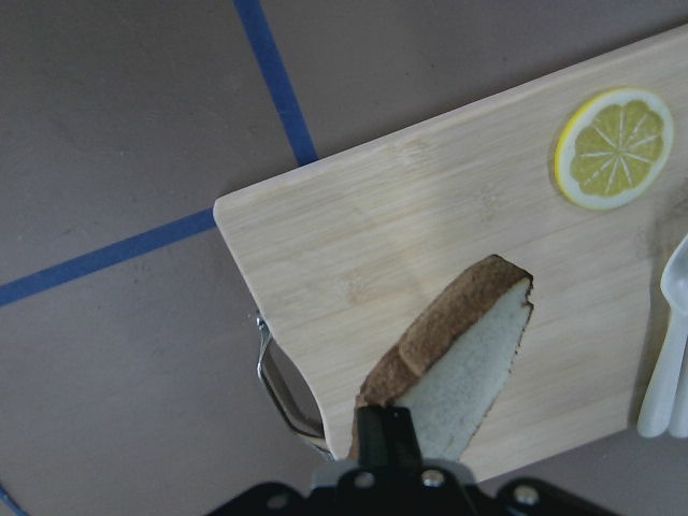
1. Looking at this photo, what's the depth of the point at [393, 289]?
0.254 metres
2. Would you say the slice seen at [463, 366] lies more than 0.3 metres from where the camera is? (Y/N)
N
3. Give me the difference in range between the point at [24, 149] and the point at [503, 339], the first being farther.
0.030 metres
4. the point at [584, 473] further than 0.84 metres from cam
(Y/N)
N
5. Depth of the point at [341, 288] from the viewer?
0.249 metres
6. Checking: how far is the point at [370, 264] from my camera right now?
0.246 metres
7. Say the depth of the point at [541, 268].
0.262 metres
